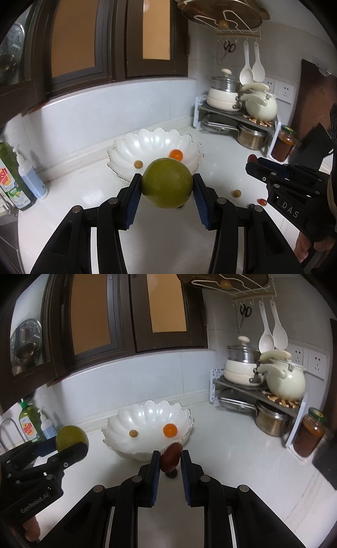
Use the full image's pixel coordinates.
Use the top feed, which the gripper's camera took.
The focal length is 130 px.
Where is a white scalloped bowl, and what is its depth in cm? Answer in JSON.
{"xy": [130, 147], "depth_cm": 44.9}
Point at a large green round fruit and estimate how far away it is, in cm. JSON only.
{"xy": [166, 182], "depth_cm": 9.7}
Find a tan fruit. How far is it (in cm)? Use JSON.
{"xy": [236, 192], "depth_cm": 29.2}
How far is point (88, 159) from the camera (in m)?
0.40
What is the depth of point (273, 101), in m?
0.38
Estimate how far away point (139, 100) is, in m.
0.46
